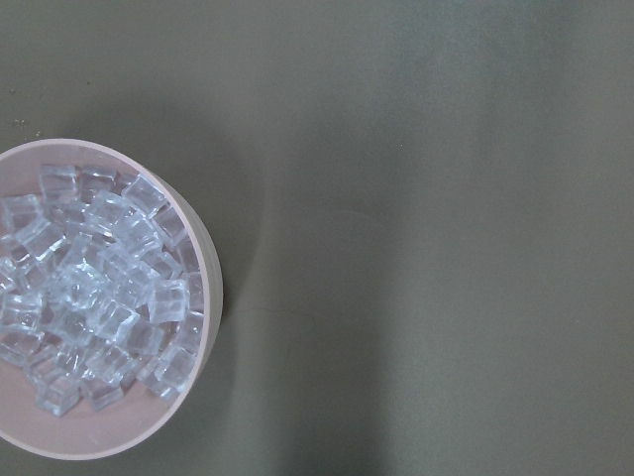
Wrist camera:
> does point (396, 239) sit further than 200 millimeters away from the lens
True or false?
True.
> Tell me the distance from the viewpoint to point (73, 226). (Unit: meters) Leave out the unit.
0.322
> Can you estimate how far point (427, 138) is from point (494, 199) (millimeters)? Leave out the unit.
65
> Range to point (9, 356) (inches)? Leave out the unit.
13.0
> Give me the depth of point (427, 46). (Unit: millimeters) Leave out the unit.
332
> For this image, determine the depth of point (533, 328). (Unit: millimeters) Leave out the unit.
324
